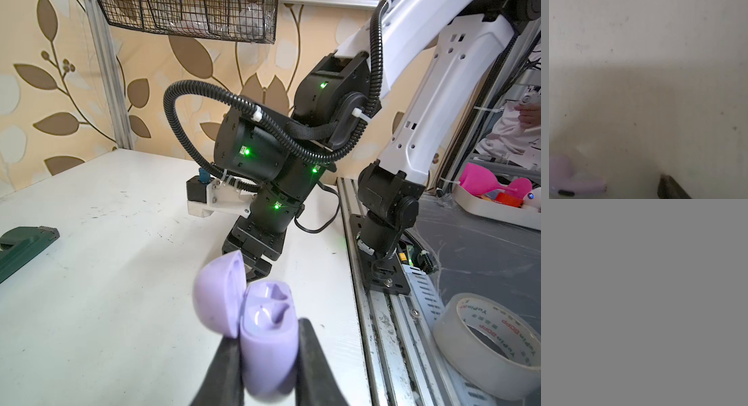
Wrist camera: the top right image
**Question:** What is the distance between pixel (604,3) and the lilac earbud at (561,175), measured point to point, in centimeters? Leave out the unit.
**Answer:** 8.6

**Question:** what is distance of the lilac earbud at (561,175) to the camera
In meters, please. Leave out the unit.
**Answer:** 0.096

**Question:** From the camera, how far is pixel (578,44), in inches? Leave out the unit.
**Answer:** 3.5

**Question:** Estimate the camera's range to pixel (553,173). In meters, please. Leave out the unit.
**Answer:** 0.094

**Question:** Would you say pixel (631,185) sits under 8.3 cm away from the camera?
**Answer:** no

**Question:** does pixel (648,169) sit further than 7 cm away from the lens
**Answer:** yes

